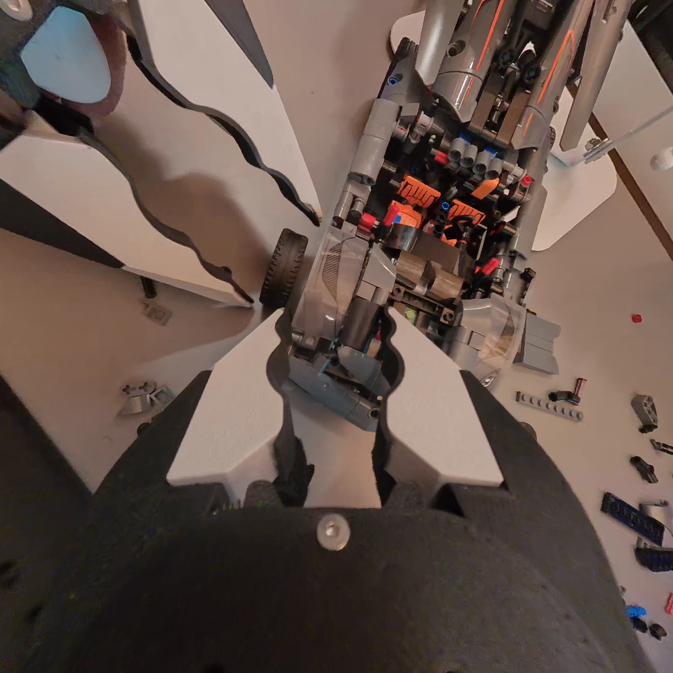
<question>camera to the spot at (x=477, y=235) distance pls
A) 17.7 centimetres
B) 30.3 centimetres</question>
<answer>A) 17.7 centimetres</answer>
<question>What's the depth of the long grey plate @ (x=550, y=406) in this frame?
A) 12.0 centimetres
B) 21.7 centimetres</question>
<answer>B) 21.7 centimetres</answer>
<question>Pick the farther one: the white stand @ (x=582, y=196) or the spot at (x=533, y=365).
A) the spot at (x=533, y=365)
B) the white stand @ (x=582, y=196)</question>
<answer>B) the white stand @ (x=582, y=196)</answer>
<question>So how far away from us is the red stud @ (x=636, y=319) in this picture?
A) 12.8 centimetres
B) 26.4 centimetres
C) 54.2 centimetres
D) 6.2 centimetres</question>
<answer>B) 26.4 centimetres</answer>
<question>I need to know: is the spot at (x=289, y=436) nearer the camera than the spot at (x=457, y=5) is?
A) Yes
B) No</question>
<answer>A) Yes</answer>
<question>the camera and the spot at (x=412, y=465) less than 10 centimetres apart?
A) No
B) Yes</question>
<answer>B) Yes</answer>
